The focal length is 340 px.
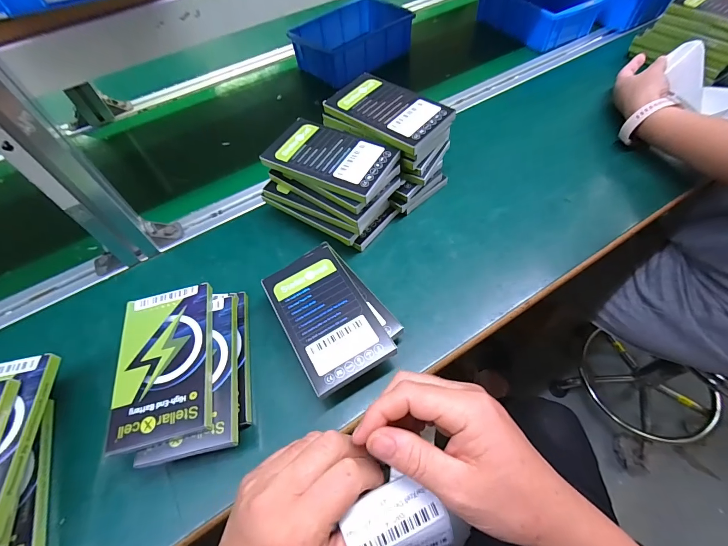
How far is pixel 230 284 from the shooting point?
38.7 cm

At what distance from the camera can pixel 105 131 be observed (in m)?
0.57

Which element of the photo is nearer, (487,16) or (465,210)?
(465,210)

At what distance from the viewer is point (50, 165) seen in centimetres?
30.3

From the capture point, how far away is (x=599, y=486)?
19.54 inches

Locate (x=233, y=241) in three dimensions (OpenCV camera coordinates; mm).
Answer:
(-164, -40, 428)

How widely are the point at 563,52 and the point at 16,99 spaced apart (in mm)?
755

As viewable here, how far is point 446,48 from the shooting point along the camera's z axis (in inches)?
29.11

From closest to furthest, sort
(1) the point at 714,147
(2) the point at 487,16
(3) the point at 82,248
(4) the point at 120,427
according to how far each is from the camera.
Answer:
(4) the point at 120,427 → (1) the point at 714,147 → (3) the point at 82,248 → (2) the point at 487,16

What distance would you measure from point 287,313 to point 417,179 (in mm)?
214

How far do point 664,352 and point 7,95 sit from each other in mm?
884

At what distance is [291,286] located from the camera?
33.9 centimetres

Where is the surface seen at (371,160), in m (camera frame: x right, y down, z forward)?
(0.008, -0.118, 0.359)

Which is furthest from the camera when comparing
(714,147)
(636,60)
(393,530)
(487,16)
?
(487,16)

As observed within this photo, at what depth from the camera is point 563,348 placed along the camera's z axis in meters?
0.98

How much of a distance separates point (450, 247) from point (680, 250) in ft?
1.35

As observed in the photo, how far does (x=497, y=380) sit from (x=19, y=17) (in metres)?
1.09

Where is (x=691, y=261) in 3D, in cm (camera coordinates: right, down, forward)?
(48.3, -1.7, 50.4)

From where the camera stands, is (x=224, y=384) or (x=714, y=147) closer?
(x=224, y=384)

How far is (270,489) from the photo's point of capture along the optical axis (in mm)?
192

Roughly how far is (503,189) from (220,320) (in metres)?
0.37

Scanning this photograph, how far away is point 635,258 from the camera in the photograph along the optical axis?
580 mm

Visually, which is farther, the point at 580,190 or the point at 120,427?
the point at 580,190
